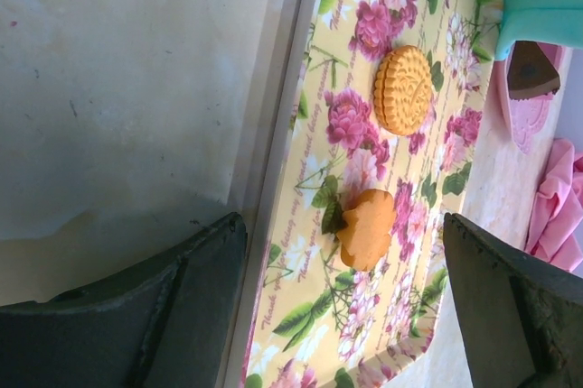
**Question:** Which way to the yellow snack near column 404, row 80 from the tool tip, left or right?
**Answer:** Right.

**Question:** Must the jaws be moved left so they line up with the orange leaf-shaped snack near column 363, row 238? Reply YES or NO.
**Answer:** NO.

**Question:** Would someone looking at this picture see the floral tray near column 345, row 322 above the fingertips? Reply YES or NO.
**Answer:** NO.

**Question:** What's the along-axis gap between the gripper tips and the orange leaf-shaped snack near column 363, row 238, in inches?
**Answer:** 0.7 inches.

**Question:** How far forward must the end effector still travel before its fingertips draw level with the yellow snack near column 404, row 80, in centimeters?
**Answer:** 8.6 centimeters.

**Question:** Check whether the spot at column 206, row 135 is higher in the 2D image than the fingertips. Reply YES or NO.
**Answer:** YES.

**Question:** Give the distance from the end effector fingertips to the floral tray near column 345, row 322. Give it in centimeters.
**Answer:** 10.3 centimeters.

